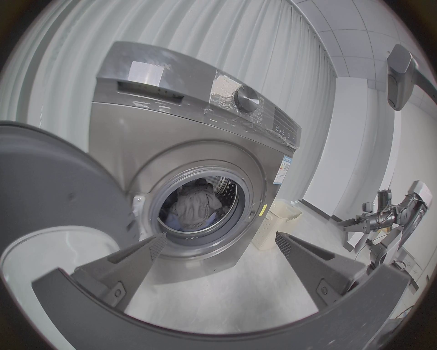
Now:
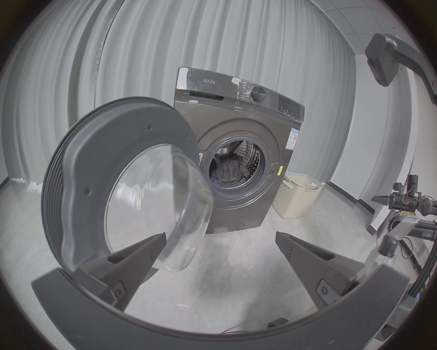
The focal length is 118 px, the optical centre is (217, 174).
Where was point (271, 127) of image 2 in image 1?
[259, 155]
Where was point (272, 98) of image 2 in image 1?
[266, 111]
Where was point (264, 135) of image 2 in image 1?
[248, 167]
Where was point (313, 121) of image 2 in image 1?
hidden
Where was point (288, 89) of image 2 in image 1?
hidden
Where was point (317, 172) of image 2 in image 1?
[291, 192]
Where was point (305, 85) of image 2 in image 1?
[288, 102]
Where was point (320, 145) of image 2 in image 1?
[296, 164]
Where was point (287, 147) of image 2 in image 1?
[276, 181]
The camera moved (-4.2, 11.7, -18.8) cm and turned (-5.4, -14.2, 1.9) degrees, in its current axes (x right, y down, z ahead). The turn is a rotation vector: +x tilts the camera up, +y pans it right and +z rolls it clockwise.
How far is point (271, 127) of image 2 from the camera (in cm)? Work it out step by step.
Match in image 1: (259, 155)
Lens distortion: too large to triangulate
Depth by eye ≈ 46.9 cm
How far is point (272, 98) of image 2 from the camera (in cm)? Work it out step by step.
Match in image 1: (266, 111)
Lens distortion: too large to triangulate
Depth by eye ≈ 40.6 cm
